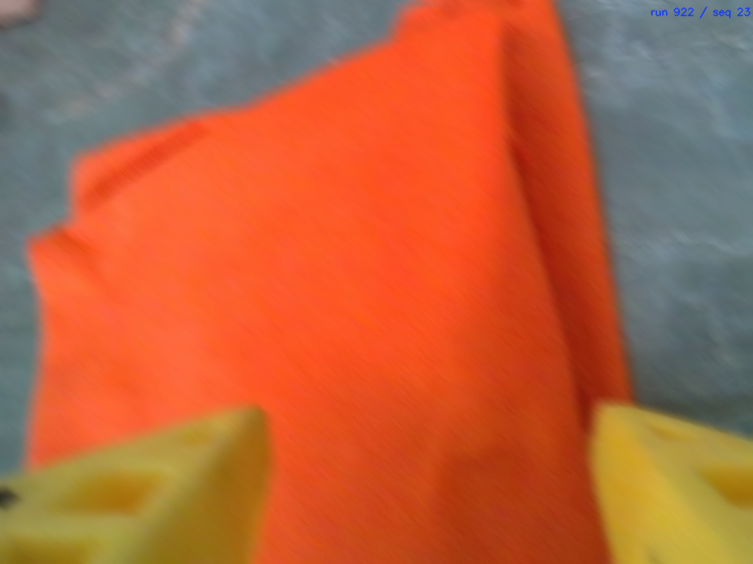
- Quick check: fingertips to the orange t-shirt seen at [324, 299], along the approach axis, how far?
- The orange t-shirt seen at [324, 299] is 5.0 cm ahead.
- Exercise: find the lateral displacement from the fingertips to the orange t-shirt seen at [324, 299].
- Should be 2.7 cm left.
